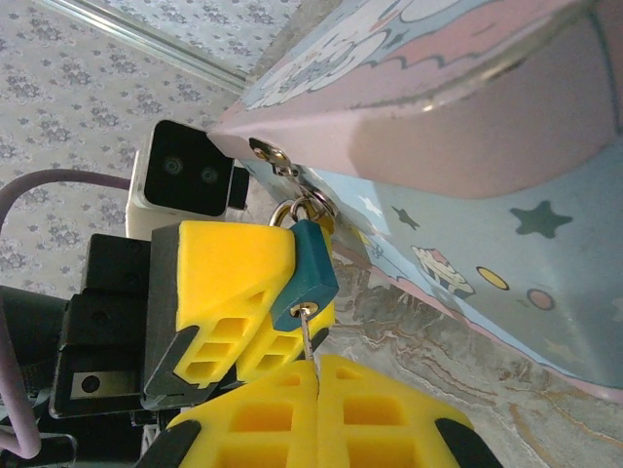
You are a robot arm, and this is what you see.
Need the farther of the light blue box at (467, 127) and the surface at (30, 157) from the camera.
the surface at (30, 157)
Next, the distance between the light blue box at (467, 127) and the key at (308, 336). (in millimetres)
80 millimetres
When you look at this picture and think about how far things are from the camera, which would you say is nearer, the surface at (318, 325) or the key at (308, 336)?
the key at (308, 336)
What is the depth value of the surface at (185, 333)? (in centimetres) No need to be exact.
11 centimetres
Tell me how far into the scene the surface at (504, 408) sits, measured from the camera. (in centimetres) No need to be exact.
15 centimetres
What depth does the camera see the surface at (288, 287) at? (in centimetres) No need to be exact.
11 centimetres
